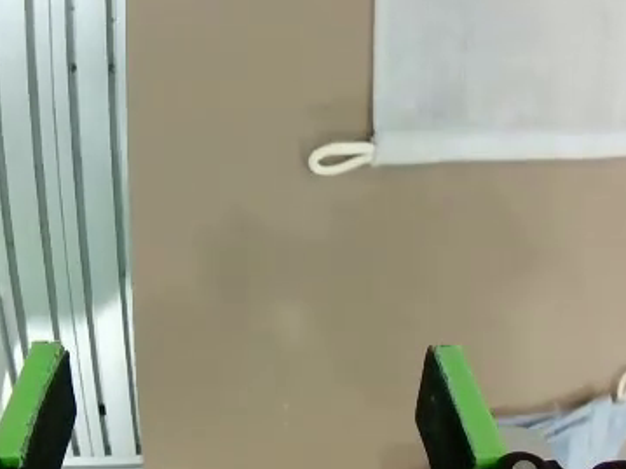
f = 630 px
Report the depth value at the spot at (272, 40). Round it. Roughly 32 cm.
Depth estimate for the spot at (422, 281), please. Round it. The spot at (422, 281) sits about 40 cm away.
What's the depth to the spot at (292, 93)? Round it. I'd estimate 33 cm.
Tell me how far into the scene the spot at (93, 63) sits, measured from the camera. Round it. It's roughly 43 cm from the lens.
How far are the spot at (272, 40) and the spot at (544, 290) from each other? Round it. They're about 25 cm apart.
